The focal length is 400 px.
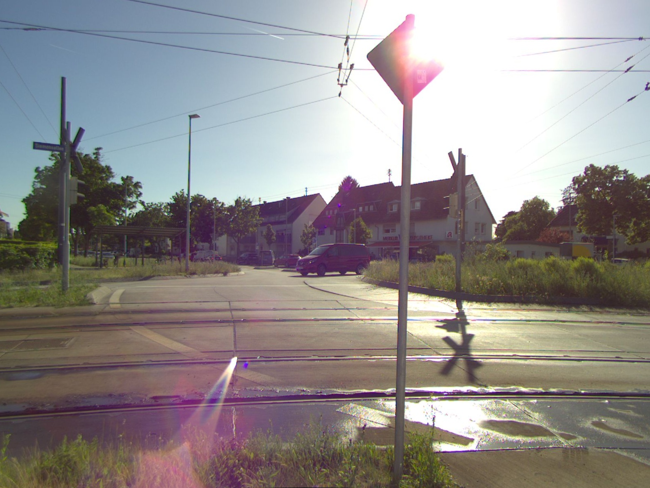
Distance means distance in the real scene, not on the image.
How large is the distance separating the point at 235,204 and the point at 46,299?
57.9 meters

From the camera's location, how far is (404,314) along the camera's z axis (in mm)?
8893

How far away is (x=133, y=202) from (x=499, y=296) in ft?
136

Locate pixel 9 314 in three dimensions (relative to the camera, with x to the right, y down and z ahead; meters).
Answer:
(-6.38, 1.37, 7.85)

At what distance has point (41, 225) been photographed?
176 feet

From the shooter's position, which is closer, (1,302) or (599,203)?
(1,302)

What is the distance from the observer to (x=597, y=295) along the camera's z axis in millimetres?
11844

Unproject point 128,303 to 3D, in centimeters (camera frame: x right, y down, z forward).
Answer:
(-482, 140, 959)

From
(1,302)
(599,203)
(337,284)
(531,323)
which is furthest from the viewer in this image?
(599,203)

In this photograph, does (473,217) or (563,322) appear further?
(473,217)

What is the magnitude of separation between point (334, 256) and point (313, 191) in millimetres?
51143

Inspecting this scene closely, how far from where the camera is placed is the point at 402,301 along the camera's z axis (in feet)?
35.6

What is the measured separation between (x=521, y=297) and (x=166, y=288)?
10.8 metres

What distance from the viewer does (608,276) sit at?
12.5 m

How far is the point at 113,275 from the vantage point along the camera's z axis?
1811cm

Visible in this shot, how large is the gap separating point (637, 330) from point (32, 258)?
81.6ft

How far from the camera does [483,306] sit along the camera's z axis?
10431 mm

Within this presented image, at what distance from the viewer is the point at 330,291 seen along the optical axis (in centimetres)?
1263

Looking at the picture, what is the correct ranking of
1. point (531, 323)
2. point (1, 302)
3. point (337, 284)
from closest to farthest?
point (531, 323) → point (1, 302) → point (337, 284)

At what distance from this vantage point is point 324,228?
208 feet

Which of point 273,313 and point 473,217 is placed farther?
point 473,217

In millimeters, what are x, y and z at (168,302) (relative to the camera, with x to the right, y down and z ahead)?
(-3919, 1410, 9864)

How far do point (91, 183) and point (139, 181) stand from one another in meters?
4.91
